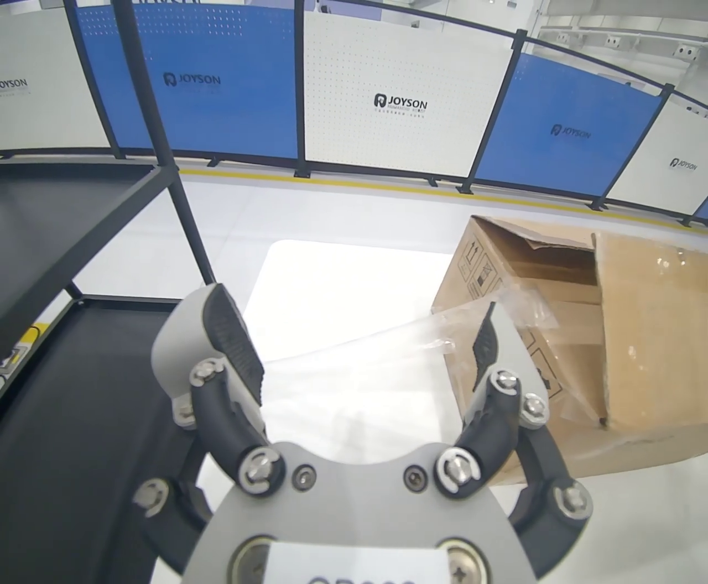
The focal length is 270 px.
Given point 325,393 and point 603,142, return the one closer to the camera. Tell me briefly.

Depth-wise, of point 325,393 and point 603,142, the nearer is point 325,393.

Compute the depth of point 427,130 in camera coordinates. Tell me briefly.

Seen from the camera, point 427,130 lies at a depth of 6.9 ft.

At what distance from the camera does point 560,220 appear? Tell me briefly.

From the lens, point 560,220 is about 7.4 ft away.

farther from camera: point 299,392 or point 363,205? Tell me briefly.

Of the two, point 299,392 and point 363,205, the farther is point 363,205.

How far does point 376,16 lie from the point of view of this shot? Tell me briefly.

The depth of point 376,16 is 5.4 ft.

